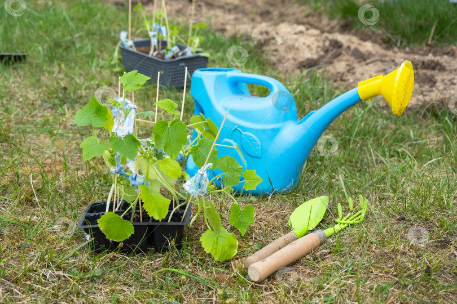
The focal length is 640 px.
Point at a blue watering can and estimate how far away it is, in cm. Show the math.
Position in the image: (278, 120)
Opposite edges: (194, 133), (409, 99)
Apparent size = √((409 − 194)² + (133 − 99)²) = 218 px
Actual size ≈ 49.8 cm
Distance from the camera = focal length × actual size / apparent size = 640 × 49.8 / 218 = 146.2 cm
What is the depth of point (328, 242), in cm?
135.0
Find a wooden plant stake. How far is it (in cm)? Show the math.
Position in the image: (114, 201)
Opposite edges: (114, 211), (119, 77)
Apparent size = √((119 − 114)² + (211 − 77)²) = 134 px
Actual size ≈ 28.3 cm
Distance from the camera = focal length × actual size / apparent size = 640 × 28.3 / 134 = 135.2 cm
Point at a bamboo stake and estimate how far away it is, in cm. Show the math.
Position in the image: (137, 156)
Opposite edges: (132, 90), (141, 222)
Apparent size = √((141 − 132)² + (222 − 90)²) = 132 px
Actual size ≈ 26.0 cm
Distance from the camera = focal length × actual size / apparent size = 640 × 26.0 / 132 = 126.1 cm
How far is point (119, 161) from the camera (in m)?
1.266
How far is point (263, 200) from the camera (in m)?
1.520
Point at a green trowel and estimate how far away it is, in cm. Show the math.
Position in the image: (298, 226)
Opposite edges: (246, 267), (328, 199)
Apparent size = √((328 − 246)² + (267 − 199)²) = 107 px
Actual size ≈ 23.1 cm
Distance from the camera = focal length × actual size / apparent size = 640 × 23.1 / 107 = 138.2 cm
